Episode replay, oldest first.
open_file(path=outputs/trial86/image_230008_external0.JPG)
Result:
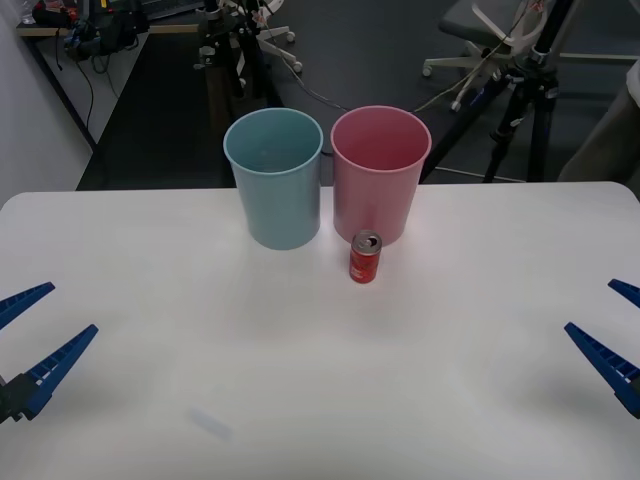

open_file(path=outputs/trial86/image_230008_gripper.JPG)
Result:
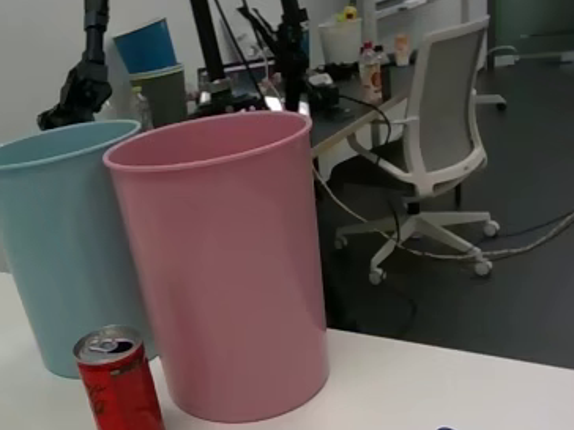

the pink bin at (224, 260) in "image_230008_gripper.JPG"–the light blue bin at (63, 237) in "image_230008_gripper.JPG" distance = 17.4 centimetres
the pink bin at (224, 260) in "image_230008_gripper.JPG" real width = 14.3 centimetres
